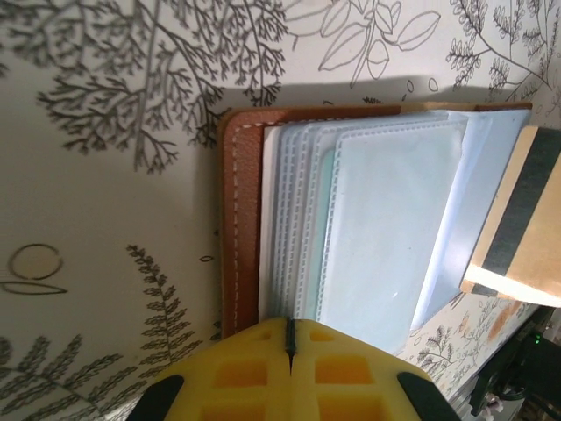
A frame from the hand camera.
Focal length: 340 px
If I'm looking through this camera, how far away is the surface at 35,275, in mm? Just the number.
60
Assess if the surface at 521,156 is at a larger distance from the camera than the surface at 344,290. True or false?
true
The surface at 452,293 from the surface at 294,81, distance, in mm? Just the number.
156
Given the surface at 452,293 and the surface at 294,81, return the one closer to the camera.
surface at 294,81
